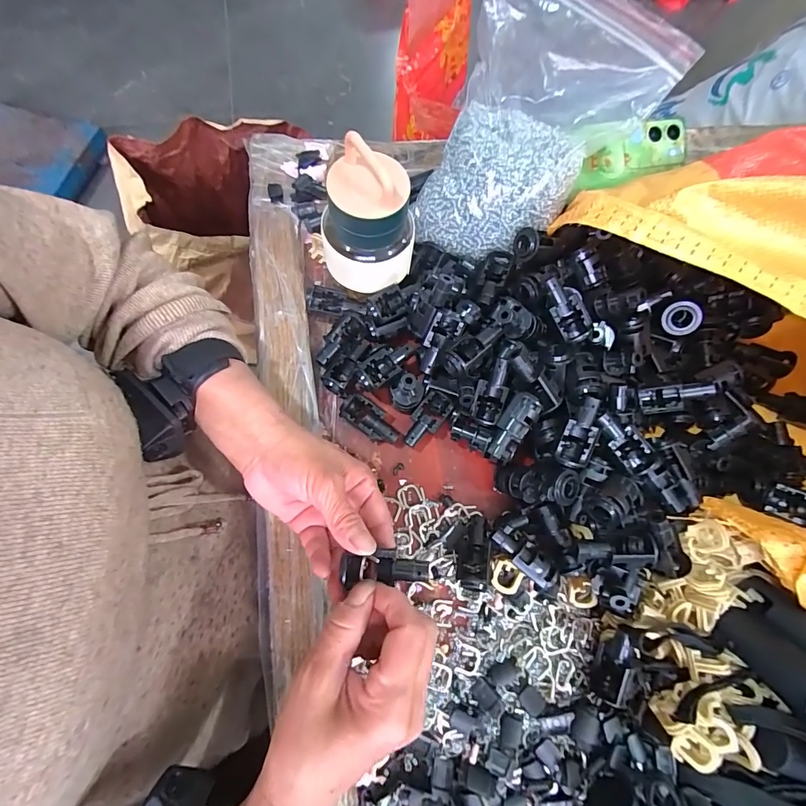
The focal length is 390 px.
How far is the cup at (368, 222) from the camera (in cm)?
31.8
